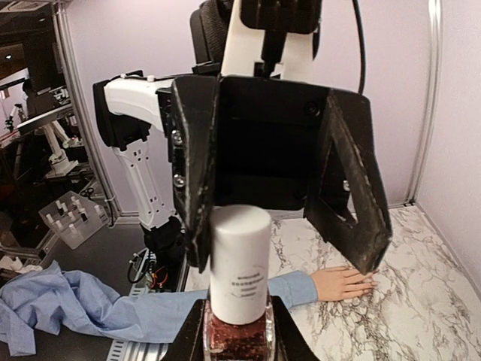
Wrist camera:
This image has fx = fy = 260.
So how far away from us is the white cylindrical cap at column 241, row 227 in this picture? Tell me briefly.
Depth: 7 centimetres.

